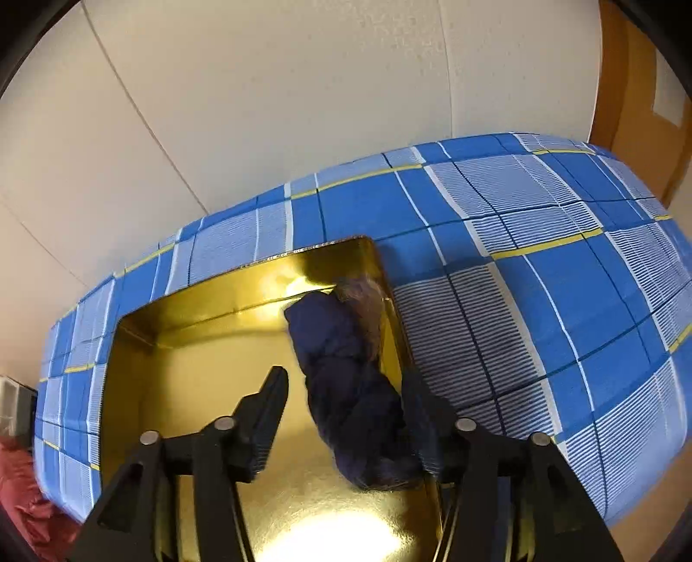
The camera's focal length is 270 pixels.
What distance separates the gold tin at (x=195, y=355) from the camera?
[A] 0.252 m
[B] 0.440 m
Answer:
[A]
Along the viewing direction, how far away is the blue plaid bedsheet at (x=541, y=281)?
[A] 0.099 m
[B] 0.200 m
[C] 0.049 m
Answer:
[B]
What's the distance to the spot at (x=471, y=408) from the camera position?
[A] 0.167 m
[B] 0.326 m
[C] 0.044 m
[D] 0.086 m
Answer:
[A]
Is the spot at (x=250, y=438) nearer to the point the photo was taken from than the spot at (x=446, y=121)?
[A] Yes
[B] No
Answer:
[A]
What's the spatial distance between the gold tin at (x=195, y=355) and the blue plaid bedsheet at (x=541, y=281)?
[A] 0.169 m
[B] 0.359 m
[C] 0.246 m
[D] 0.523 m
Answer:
[B]
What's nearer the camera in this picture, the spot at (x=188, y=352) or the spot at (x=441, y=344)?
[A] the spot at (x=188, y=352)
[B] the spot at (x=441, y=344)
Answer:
[B]
